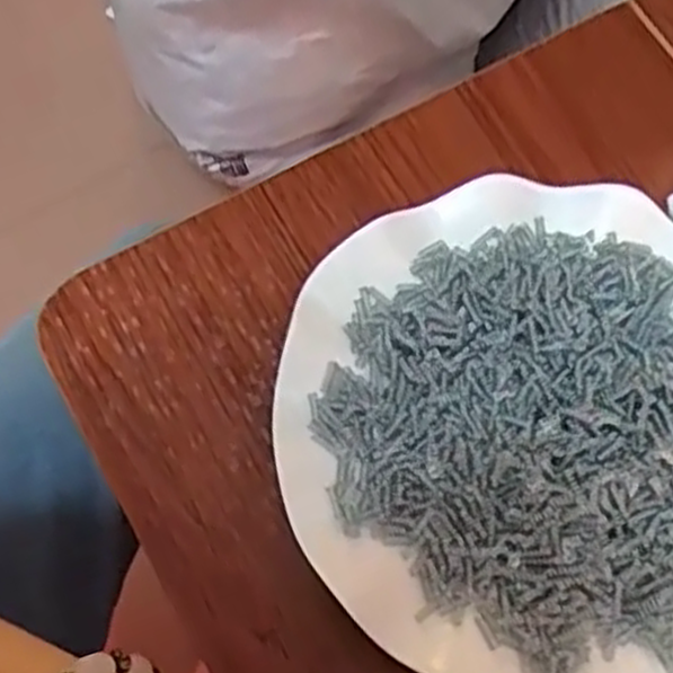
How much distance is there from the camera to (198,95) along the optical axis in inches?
29.37

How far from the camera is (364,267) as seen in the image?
0.333 metres

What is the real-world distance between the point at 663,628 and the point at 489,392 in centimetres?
9.7

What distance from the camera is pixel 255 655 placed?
30.0cm

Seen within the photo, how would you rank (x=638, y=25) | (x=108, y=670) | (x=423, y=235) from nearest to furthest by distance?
1. (x=108, y=670)
2. (x=423, y=235)
3. (x=638, y=25)

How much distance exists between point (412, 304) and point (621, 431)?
85mm

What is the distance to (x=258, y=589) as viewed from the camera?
0.311m

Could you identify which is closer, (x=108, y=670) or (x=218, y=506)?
(x=108, y=670)

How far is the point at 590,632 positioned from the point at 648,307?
0.120 m

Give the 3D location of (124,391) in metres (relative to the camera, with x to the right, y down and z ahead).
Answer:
(-0.080, 0.021, 0.334)

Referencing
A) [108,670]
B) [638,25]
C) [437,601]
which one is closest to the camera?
[108,670]

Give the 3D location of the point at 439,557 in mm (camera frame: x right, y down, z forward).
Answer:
(35, 75, 302)

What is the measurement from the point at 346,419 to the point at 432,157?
0.135 m

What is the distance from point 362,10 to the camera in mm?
662

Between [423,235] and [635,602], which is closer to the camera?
[635,602]

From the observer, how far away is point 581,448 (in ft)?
1.041

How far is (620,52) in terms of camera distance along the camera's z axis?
0.419 metres

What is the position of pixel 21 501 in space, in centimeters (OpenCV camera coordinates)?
(-15.9, 8.3, 43.7)

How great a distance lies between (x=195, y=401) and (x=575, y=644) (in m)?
0.158

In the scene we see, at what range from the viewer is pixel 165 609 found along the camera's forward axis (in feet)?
1.512

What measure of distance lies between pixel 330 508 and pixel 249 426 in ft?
0.167

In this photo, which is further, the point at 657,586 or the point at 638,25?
the point at 638,25

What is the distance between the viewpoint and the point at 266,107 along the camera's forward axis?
725 millimetres
